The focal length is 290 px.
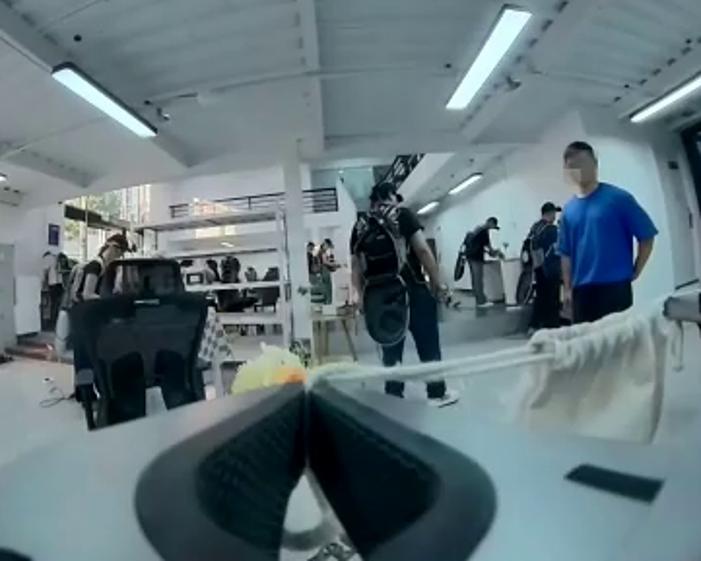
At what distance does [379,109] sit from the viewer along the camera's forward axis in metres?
2.989

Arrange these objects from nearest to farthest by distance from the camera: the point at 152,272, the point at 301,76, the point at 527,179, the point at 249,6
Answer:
the point at 152,272
the point at 249,6
the point at 301,76
the point at 527,179

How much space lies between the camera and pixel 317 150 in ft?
11.649

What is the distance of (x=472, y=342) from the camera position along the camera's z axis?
12.724ft

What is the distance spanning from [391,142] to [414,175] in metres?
1.352

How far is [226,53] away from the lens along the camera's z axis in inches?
68.38

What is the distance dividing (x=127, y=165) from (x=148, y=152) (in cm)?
60.8

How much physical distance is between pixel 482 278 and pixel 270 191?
3.781 m

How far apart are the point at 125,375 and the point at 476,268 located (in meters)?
4.993

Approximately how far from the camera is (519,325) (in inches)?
156.47

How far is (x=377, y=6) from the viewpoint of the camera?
1.535 metres

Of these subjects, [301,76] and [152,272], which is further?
[301,76]

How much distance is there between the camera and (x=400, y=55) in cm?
209.6

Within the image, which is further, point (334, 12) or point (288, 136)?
point (288, 136)

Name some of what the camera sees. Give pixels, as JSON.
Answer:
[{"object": "cord", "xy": [443, 365]}, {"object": "bag", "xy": [599, 373]}]

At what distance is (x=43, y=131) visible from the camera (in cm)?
187.6

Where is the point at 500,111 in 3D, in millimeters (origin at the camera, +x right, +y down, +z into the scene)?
(1824, -1904, 2965)

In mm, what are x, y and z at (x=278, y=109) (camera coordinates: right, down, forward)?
(-727, -1816, 2702)
